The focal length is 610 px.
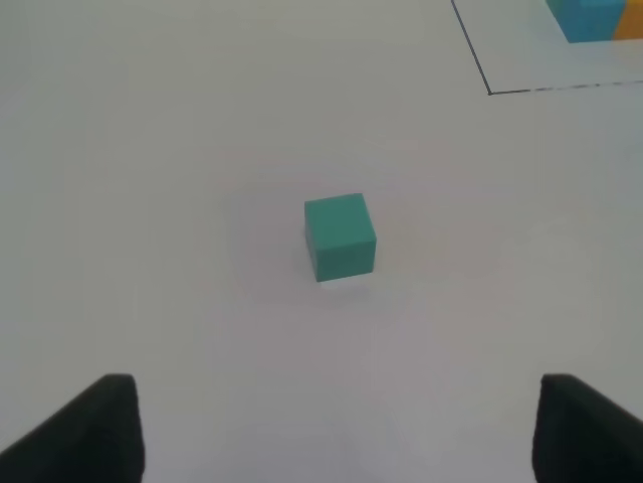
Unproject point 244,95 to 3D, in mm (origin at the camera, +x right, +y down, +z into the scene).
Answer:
(-70, -127, 516)

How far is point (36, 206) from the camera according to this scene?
43.6 cm

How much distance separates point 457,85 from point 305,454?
34.5cm

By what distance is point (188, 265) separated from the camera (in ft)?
1.348

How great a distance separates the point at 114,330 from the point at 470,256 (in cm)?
24.0

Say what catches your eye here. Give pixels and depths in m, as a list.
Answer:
- green cube [341, 238]: 0.381 m

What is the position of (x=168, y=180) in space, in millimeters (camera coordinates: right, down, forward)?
(-118, -48, 455)

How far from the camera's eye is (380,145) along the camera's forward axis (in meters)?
0.487

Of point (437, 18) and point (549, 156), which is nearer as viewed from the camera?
point (549, 156)

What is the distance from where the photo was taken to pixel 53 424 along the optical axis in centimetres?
9.7

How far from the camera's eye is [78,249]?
415 millimetres

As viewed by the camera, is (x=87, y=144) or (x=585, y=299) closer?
(x=585, y=299)

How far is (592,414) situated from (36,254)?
0.392m

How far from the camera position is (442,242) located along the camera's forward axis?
430mm

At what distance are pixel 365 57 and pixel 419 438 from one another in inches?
13.62

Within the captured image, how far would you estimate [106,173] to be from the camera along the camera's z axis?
1.500 ft

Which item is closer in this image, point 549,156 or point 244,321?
point 244,321

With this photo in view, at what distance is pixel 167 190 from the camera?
450 millimetres
